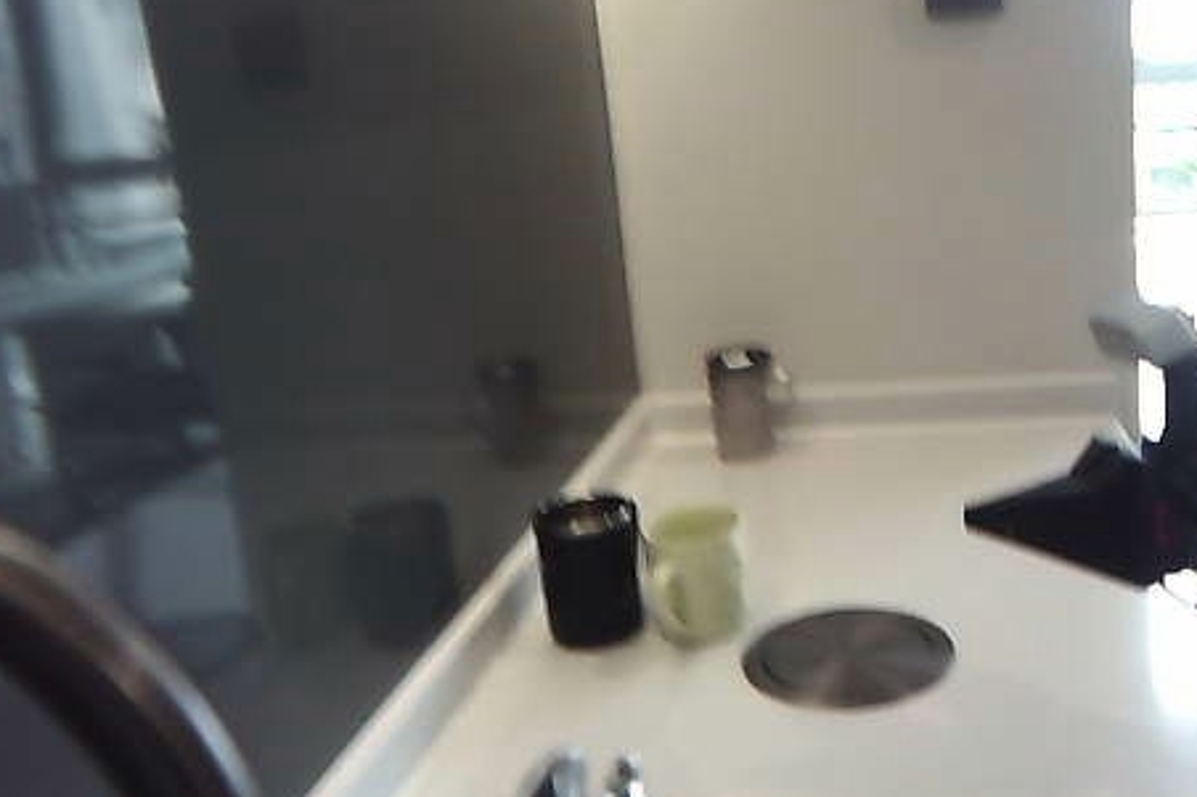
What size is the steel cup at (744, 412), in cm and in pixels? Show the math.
Physical size ≈ 13.5 cm
Endpoints: (744, 345), (744, 459)
Size in pixels = 459 − 345 = 114 px
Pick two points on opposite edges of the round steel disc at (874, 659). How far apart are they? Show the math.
Physical size ≈ 16.5 cm
Endpoints: (742, 659), (954, 659)
Size in pixels = 954 − 742 = 212 px
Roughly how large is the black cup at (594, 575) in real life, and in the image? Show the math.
Physical size ≈ 12.6 cm
Endpoints: (583, 496), (604, 646)
Size in pixels = √((604 − 583)² + (646 − 496)²) = 151 px
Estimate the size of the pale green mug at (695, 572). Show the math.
Physical size ≈ 11.4 cm
Endpoints: (695, 507), (695, 647)
Size in pixels = 647 − 507 = 140 px
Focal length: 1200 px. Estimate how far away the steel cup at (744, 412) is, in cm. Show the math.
Distance from the camera = focal length × physical size / size in pixels = 1200 × 13.5 / 114 = 142.1 cm
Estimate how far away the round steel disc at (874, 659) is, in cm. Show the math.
Distance from the camera = focal length × physical size / size in pixels = 1200 × 16.5 / 212 = 93.4 cm
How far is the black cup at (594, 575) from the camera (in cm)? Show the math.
Distance from the camera = focal length × physical size / size in pixels = 1200 × 12.6 / 151 = 100.1 cm
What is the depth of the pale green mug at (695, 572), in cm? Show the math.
Distance from the camera = focal length × physical size / size in pixels = 1200 × 11.4 / 140 = 97.7 cm
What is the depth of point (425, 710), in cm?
87.5
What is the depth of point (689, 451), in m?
1.469
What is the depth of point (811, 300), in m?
1.465
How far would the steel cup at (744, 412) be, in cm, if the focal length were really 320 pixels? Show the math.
Distance from the camera = focal length × physical size / size in pixels = 320 × 13.5 / 114 = 37.9 cm
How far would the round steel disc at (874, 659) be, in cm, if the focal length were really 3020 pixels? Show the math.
Distance from the camera = focal length × physical size / size in pixels = 3020 × 16.5 / 212 = 235.0 cm
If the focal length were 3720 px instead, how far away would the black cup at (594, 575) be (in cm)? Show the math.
Distance from the camera = focal length × physical size / size in pixels = 3720 × 12.6 / 151 = 310.4 cm
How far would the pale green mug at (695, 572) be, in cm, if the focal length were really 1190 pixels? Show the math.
Distance from the camera = focal length × physical size / size in pixels = 1190 × 11.4 / 140 = 96.9 cm
